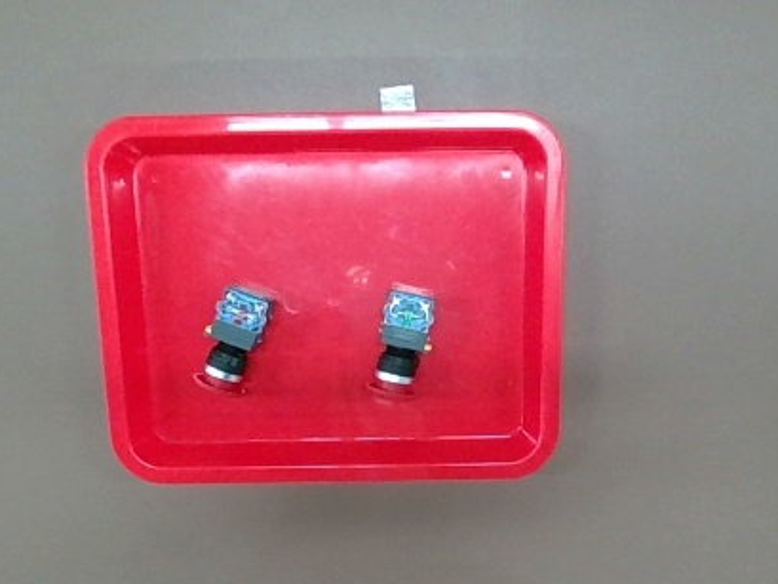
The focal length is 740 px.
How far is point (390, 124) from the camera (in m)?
0.502
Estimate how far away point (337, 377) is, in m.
0.562
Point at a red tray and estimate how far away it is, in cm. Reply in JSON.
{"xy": [320, 212], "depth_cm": 53.8}
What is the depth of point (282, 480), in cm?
55.4
